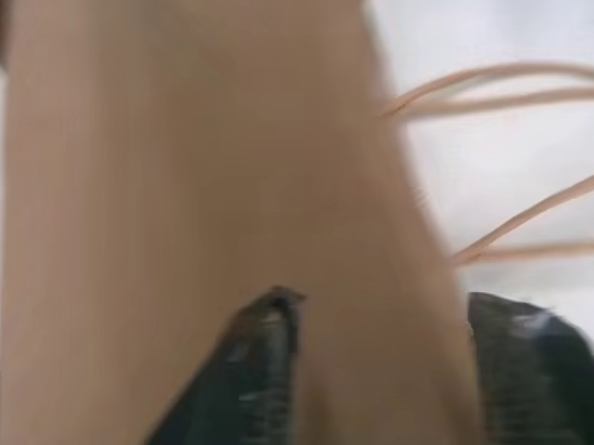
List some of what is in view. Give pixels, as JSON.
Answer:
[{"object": "bag", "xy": [187, 199]}]

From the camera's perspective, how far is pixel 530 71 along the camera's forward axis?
0.220 meters

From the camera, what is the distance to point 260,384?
0.074 metres

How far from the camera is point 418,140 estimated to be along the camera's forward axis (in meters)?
0.214

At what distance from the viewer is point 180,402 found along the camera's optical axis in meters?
0.073

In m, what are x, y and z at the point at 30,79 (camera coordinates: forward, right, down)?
(0.136, -0.059, -0.032)

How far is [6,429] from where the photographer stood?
0.301ft

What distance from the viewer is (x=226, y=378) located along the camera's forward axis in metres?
0.074

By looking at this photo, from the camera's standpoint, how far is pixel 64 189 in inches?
4.86

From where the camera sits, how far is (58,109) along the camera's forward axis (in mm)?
134

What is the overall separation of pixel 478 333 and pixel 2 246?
3.39 inches

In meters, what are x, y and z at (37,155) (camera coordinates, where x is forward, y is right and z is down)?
(0.126, -0.054, -0.014)
